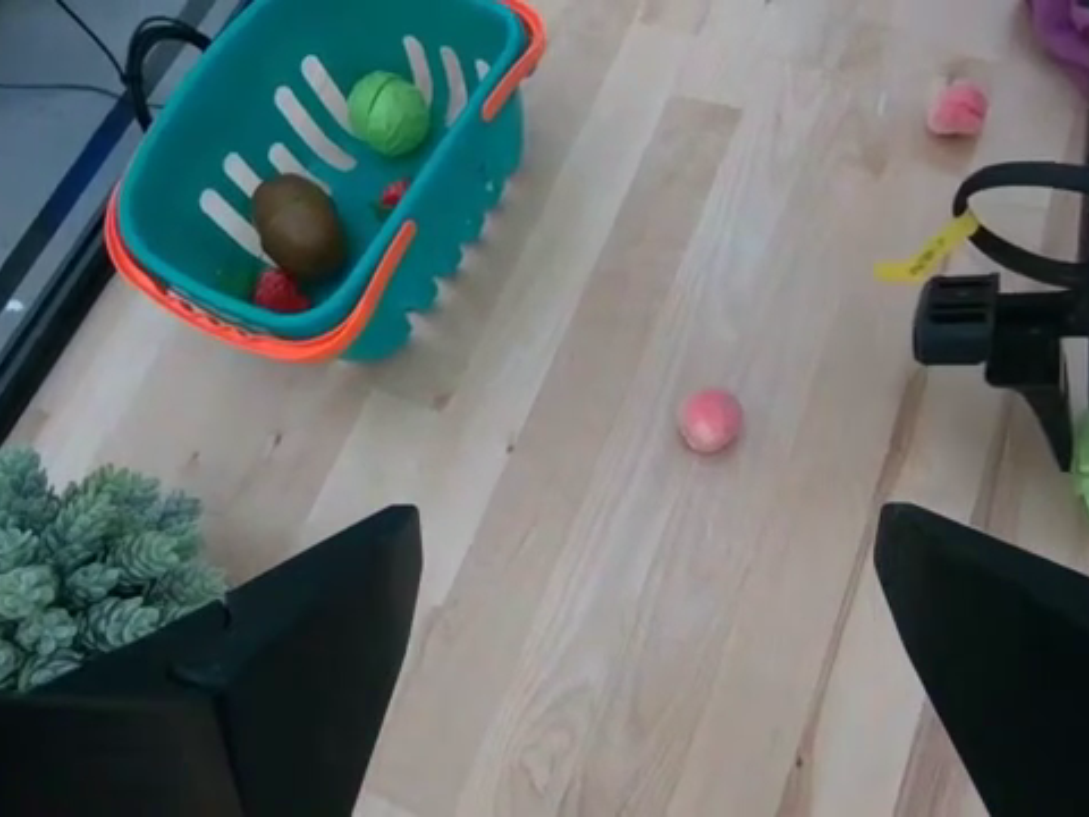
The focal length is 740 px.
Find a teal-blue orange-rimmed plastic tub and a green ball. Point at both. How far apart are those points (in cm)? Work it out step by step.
Teal-blue orange-rimmed plastic tub: pixel (252, 125), depth ≈ 42.6 cm
Green ball: pixel (389, 112), depth ≈ 44.6 cm
Gap across the image ≈ 7.6 cm
Depth gap = 44.6 - 42.6 = 2.0 cm
Total distance = sqrt(gap across the image^2 + depth gap^2) = sqrt(7.6^2 + 2.0^2) = 7.9 cm
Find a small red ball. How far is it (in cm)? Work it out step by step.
Pixel: (711, 416)
Opposite edges: (710, 389), (710, 452)
Apparent size = 452 - 389 = 63 px
Physical size ≈ 3.3 cm
Distance from the camera = focal length * physical size / apparent size = 740 * 3.3 / 63 = 38.8 cm
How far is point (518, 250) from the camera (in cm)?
44.7
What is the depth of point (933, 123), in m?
0.439
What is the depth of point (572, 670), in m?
0.366
